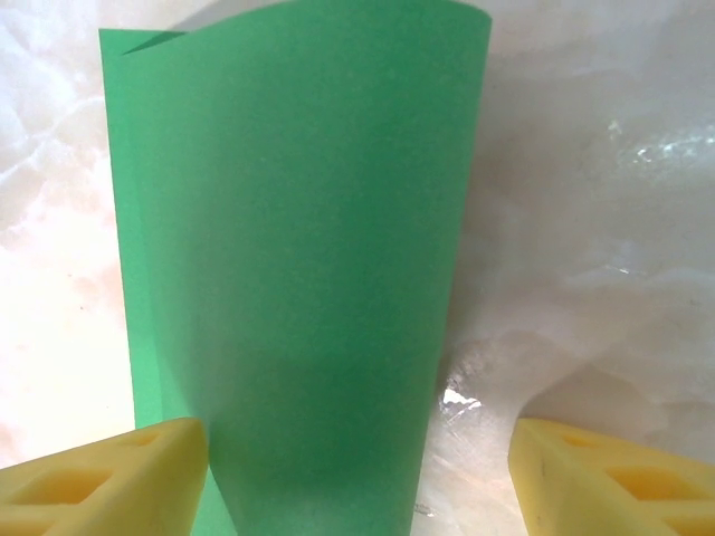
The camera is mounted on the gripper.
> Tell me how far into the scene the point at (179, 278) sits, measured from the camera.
8.7 centimeters
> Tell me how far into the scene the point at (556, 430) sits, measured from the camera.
8.1 centimeters
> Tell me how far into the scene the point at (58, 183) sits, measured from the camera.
10.9 centimeters
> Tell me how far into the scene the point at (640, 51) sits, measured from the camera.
6.5 centimeters
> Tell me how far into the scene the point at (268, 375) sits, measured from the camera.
7.6 centimeters
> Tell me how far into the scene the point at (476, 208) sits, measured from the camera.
7.9 centimeters
